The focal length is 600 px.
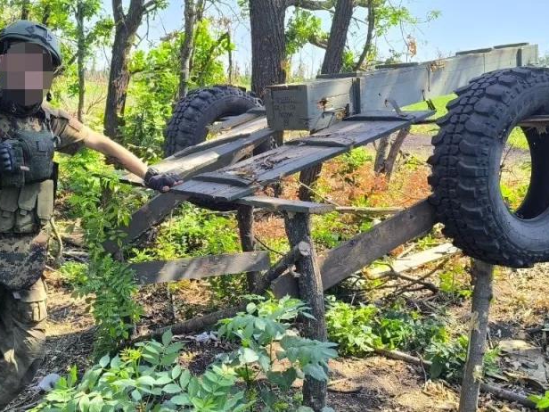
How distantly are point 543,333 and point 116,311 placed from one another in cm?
327

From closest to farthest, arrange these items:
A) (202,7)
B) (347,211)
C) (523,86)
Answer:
(523,86), (347,211), (202,7)

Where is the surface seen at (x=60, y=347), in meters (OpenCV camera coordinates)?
(-1.46, 0.96, 4.02)

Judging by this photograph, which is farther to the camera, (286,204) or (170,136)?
(170,136)

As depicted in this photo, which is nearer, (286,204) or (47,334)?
(286,204)

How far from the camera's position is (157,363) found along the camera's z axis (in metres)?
2.05

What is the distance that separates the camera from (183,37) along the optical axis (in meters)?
8.13

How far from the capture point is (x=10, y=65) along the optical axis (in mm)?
2623

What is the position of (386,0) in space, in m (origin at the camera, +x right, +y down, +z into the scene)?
(1.52, -2.80, 8.34)

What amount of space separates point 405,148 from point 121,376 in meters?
12.5

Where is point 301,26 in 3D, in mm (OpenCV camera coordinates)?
(353, -2375, 8011)

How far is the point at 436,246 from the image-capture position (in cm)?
541

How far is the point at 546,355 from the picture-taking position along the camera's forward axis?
14.7 feet

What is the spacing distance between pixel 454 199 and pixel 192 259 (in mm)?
1638

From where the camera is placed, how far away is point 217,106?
453 centimetres

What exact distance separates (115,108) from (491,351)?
5.36 m

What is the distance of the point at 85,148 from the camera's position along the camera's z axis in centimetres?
338

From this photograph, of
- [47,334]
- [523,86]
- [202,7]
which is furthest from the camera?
[202,7]

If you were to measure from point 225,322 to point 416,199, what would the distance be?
379 cm

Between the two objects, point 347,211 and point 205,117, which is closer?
point 205,117

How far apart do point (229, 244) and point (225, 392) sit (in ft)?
8.53

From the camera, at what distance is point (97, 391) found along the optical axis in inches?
74.5

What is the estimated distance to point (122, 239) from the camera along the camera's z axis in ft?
11.0
